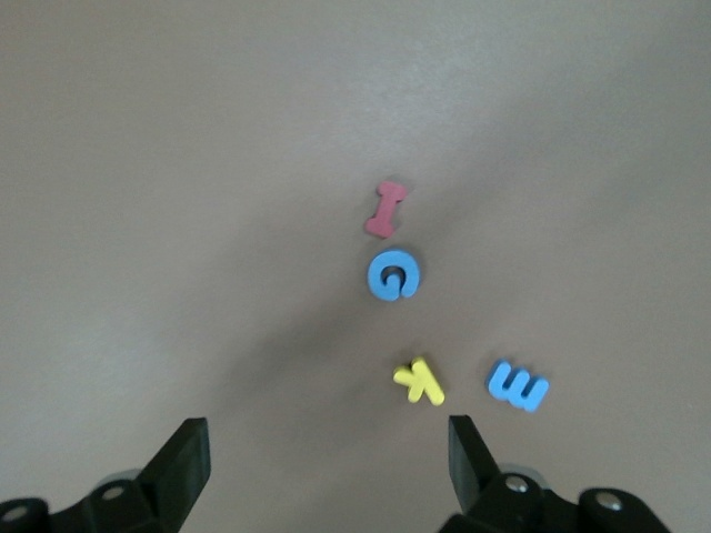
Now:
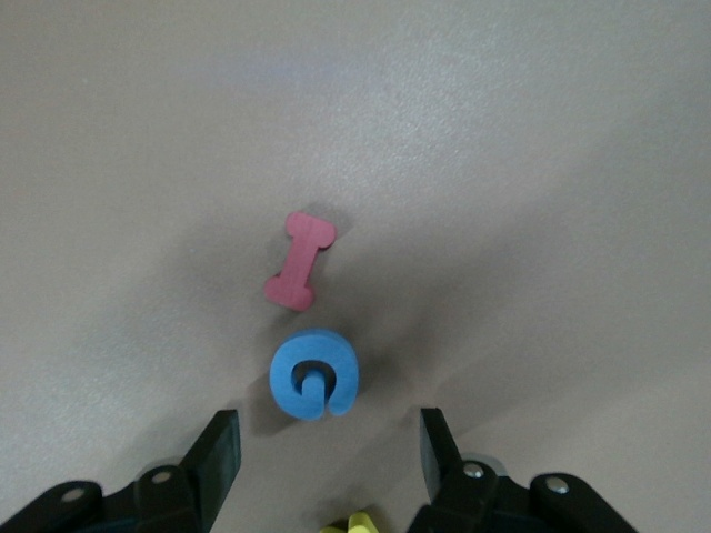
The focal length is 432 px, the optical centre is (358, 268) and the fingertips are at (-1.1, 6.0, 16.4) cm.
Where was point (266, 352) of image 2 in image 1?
[364, 262]
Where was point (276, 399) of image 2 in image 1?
[371, 288]
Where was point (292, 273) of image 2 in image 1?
[381, 216]
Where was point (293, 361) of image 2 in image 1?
[382, 266]
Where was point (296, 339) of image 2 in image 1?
[383, 253]
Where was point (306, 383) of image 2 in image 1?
[388, 279]
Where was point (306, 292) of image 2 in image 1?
[389, 226]
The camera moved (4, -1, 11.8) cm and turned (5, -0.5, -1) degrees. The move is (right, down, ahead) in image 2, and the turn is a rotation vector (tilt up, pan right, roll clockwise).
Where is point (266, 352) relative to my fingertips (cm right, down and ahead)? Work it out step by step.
In image 1: (364, 262)
Lens distortion: small
With the camera's turn undone = (364, 262) rotated by (-5, 0.5, 1) degrees = (368, 300)
Disparity in x = 368 - 266 = 102 px
Pixels from centre = 368 - 358 = 10 px
Depth = (focal length · move right - pixels from centre · move ahead) / disparity = (432 · 4 - 10 · 11.8) / 102 = (1728 - 118) / 102 = 1610 / 102 = 15.8 cm
Right of the camera = (x - centre x) · depth / focal length = (266 - 358) · 15.8 / 432 = -3.4 cm
Down from the camera = (y - centre y) · depth / focal length = (352 - 268) · 15.8 / 432 = 3.1 cm
Offset = (right, down, depth) - fingertips = (-3.4, 3.1, 15.8) - (-1.1, 6.0, 16.4) = (-2.3, -2.9, -0.6) cm
Would closing now pinch that exact spot? no
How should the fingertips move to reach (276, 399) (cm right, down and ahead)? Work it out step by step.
In image 1: (371, 288)
Lens distortion: small
With the camera's turn undone = (371, 288) rotated by (-5, 0.5, 1) degrees = (374, 326)
Disparity in x = 374 - 276 = 98 px
Pixels from centre = 374 - 358 = 16 px
Depth = (focal length · move right - pixels from centre · move ahead) / disparity = (432 · 4 - 16 · 11.8) / 98 = (1728 - 188.8) / 98 = 1539.2 / 98 = 15.7 cm
Right of the camera = (x - centre x) · depth / focal length = (276 - 358) · 15.7 / 432 = -3.0 cm
Down from the camera = (y - centre y) · depth / focal length = (399 - 268) · 15.7 / 432 = 4.8 cm
Offset = (right, down, depth) - fingertips = (-3.0, 4.8, 15.7) - (-1.1, 6.0, 16.4) = (-1.9, -1.2, -0.7) cm
Would closing now pinch that exact spot? maybe
